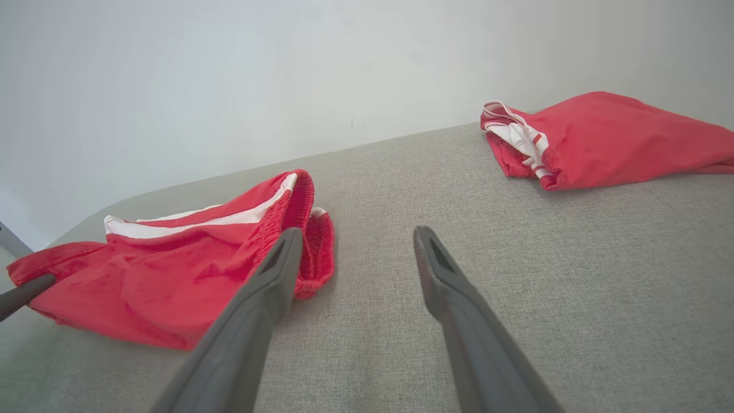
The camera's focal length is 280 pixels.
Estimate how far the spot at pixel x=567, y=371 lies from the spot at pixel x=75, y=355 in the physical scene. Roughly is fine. 38 cm.
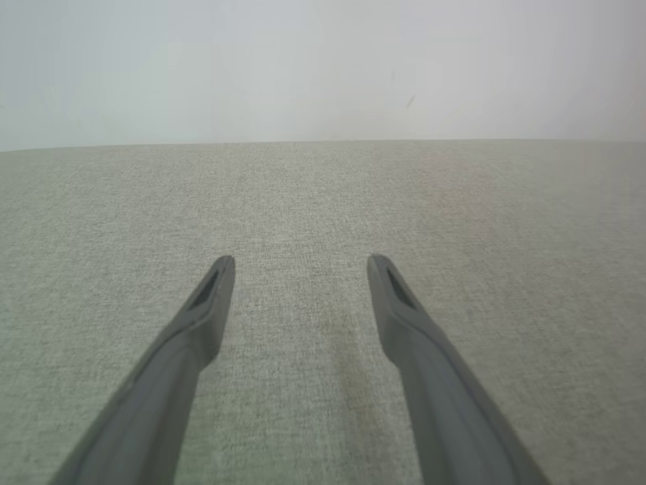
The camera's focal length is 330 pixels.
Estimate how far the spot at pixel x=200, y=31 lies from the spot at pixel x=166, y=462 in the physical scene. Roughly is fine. 49 cm.
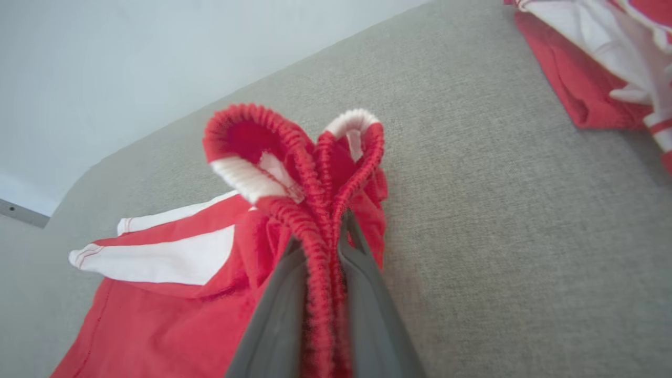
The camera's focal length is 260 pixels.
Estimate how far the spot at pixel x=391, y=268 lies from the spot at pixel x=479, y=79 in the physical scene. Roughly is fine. 14 cm.
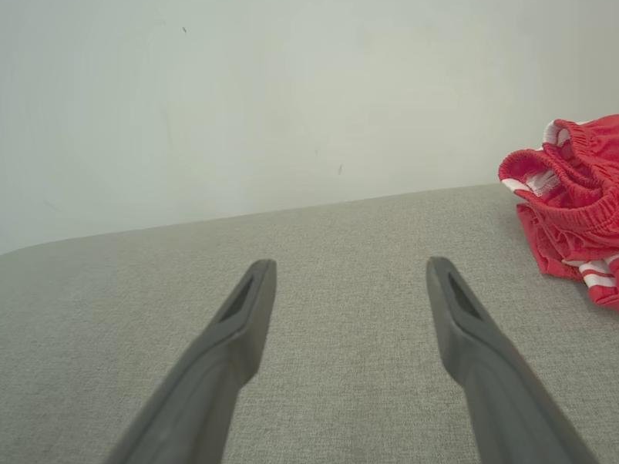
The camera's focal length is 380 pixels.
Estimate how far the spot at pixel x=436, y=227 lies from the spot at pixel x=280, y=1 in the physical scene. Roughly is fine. 42 cm.
